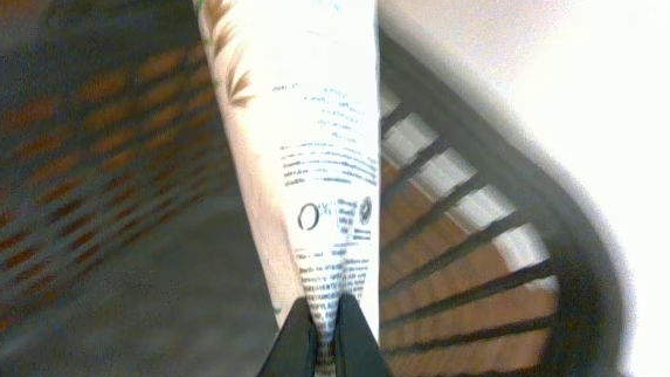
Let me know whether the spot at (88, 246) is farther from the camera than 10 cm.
Yes.

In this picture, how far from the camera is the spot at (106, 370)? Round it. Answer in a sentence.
The camera is 30 cm from the spot at (106, 370).

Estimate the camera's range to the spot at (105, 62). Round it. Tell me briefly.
Depth: 19 cm.

